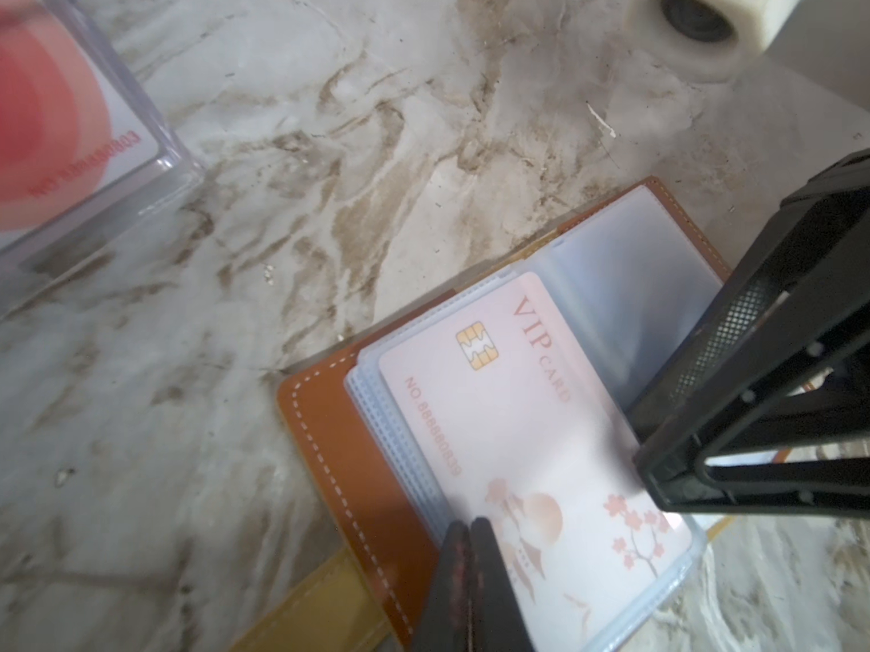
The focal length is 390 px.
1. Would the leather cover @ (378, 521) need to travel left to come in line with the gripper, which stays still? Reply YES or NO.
NO.
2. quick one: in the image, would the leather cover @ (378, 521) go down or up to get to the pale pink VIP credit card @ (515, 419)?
up
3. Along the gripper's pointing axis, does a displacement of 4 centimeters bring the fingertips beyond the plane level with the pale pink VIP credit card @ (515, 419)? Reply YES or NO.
YES.
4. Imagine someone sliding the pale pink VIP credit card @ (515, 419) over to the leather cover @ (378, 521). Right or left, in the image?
left
